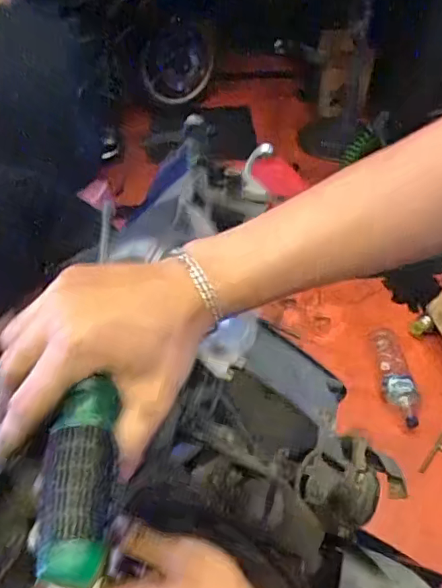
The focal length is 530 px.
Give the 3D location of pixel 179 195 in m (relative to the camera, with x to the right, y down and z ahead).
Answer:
(-0.036, -0.086, 0.467)

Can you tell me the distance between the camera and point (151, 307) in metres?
0.301

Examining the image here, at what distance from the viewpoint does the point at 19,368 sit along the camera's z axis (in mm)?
291

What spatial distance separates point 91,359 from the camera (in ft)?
0.903

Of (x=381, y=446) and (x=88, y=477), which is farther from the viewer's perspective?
(x=381, y=446)

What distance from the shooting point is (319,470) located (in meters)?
0.525

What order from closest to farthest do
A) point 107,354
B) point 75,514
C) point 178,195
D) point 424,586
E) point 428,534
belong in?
point 75,514 < point 107,354 < point 178,195 < point 424,586 < point 428,534

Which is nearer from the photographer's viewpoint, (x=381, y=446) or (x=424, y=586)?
(x=424, y=586)

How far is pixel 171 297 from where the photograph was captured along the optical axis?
12.12 inches

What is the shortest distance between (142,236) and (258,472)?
25.4 cm

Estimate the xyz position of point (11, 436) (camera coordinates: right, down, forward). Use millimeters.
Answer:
(-114, 78, 290)

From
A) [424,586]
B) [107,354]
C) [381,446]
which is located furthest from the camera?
[381,446]

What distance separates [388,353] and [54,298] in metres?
1.463

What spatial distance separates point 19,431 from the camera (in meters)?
0.288

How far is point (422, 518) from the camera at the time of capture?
133.2cm

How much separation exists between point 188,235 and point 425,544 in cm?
119.7

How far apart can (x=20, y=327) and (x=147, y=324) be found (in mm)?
74

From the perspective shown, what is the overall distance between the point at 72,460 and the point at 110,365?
5.4 cm

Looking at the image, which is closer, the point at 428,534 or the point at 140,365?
the point at 140,365

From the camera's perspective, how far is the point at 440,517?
1.327 m

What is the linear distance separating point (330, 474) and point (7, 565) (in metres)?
0.327

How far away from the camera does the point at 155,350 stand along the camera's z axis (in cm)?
29.3

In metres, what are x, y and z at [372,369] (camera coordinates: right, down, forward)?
(0.447, 0.223, 1.560)
